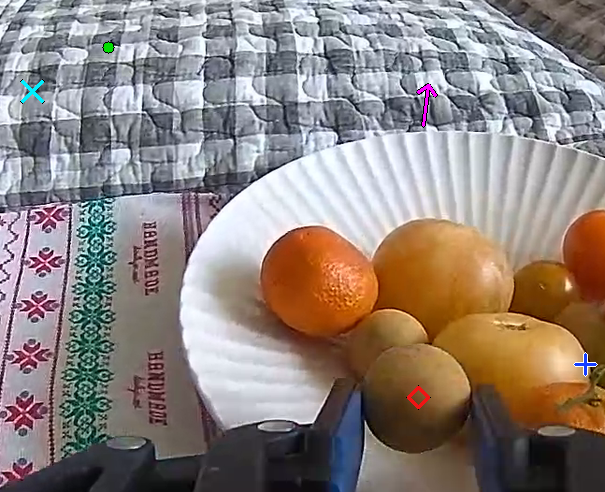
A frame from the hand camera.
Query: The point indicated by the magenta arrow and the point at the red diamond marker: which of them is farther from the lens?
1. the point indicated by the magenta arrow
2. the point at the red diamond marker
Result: 1.
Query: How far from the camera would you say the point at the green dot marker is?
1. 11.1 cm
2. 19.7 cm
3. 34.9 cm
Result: 3.
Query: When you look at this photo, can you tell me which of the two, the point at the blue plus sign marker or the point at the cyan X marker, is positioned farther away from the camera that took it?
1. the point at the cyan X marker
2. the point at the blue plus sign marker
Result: 1.
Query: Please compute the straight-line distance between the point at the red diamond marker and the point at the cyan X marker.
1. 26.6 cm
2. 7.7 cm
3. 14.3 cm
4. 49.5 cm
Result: 1.
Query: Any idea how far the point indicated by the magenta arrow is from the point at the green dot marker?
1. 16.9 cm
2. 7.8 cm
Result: 1.
